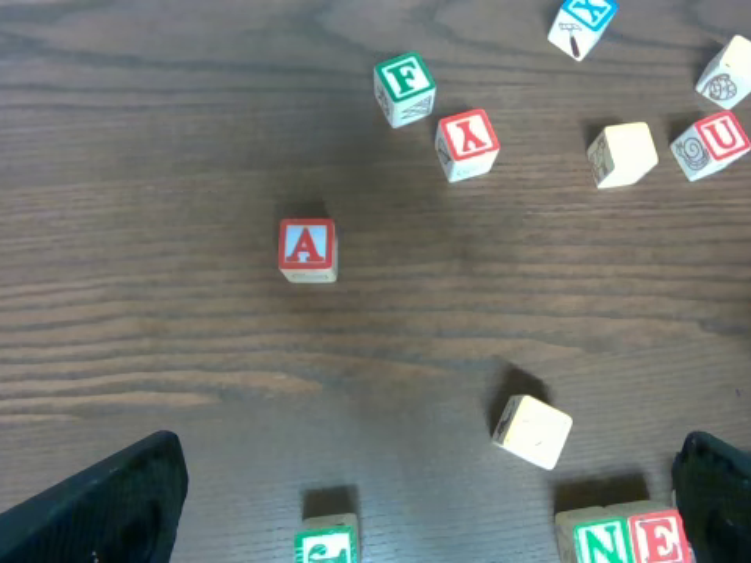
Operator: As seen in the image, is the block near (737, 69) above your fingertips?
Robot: yes
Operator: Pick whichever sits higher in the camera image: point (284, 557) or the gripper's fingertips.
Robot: the gripper's fingertips
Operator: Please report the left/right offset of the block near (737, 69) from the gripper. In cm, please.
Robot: right: 21.1 cm
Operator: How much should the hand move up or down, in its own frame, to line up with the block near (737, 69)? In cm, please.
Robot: up: 5.1 cm
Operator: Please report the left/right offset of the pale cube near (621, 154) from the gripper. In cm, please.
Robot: right: 12.3 cm
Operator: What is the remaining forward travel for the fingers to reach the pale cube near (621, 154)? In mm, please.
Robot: about 249 mm
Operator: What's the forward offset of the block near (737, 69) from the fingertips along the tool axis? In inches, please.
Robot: about 11.8 in
